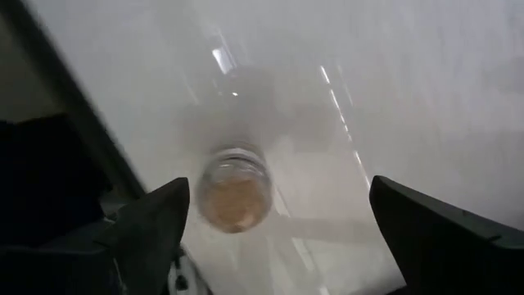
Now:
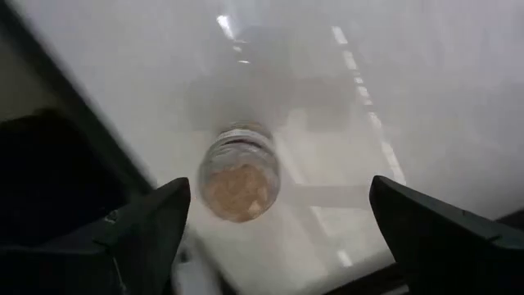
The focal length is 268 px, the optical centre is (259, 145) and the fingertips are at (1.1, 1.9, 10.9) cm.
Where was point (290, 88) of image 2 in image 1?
[277, 116]
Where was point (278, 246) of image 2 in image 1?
[264, 275]
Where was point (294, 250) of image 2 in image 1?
[278, 281]
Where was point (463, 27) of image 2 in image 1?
[433, 79]
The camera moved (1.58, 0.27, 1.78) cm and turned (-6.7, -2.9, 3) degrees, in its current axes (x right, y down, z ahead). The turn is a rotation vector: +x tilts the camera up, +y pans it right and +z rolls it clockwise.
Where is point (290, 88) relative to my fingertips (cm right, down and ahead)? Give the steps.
In image 1: (277, 116)
Lens distortion: small
Without the rotation = (277, 116) rotated by (6.7, 2.9, -3) degrees = (289, 82)
Shift in y = 82 - 88 = -6 px, too small to triangulate
Depth by eye ~ 16.1 cm
Right of the camera = (x - centre x) * depth / focal length = (290 - 259) * 16.1 / 268 = 1.9 cm
Down from the camera = (y - centre y) * depth / focal length = (88 - 145) * 16.1 / 268 = -3.4 cm
From the fingertips = (right, down, depth) - fingertips = (1.9, -3.4, 16.1) - (1.1, 1.9, 10.9) = (0.8, -5.3, 5.2) cm
Is that point where the fingertips would close? no
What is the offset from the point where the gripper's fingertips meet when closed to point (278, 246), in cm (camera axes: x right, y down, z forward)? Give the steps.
In image 1: (264, 275)
Lens distortion: small
Without the rotation = (264, 275) rotated by (6.7, 2.9, -3) degrees = (283, 238)
Shift in y = 238 - 246 = -8 px, too small to triangulate
Depth by eye ~ 19.7 cm
Right of the camera = (x - centre x) * depth / focal length = (278 - 259) * 19.7 / 268 = 1.4 cm
Down from the camera = (y - centre y) * depth / focal length = (246 - 145) * 19.7 / 268 = 7.4 cm
From the fingertips = (right, down, depth) - fingertips = (1.4, 7.4, 19.7) - (1.1, 1.9, 10.9) = (0.3, 5.5, 8.8) cm
Is that point where the fingertips would close? no
